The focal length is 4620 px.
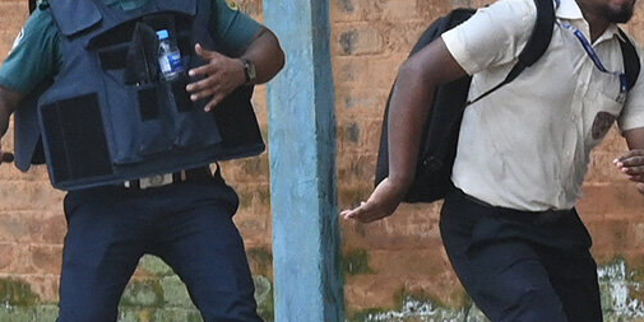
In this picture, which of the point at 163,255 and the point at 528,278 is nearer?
the point at 528,278

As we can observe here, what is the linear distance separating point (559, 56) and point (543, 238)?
47 cm

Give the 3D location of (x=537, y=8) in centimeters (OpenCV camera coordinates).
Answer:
(54, -38, 1162)

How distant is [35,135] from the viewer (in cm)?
1387

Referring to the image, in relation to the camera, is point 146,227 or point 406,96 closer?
point 406,96

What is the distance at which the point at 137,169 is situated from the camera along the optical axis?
44.8ft

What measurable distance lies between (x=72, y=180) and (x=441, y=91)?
2.14m

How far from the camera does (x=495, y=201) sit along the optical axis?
11735mm

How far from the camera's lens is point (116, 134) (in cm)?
1360

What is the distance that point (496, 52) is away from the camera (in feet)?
37.9

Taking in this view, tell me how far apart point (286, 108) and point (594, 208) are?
123 centimetres

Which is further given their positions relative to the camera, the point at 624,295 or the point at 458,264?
the point at 624,295

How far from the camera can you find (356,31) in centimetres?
1542

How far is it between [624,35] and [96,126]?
2238 millimetres

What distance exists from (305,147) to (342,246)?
1.34 ft

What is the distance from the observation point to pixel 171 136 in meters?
13.6

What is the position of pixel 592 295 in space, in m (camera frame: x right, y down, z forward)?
(0.70, 0.35, 12.00)

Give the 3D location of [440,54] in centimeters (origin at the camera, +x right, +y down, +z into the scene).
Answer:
(29, -27, 1145)

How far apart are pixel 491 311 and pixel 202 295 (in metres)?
2.34

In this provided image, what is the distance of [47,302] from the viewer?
16.6m

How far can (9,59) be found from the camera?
13727 millimetres
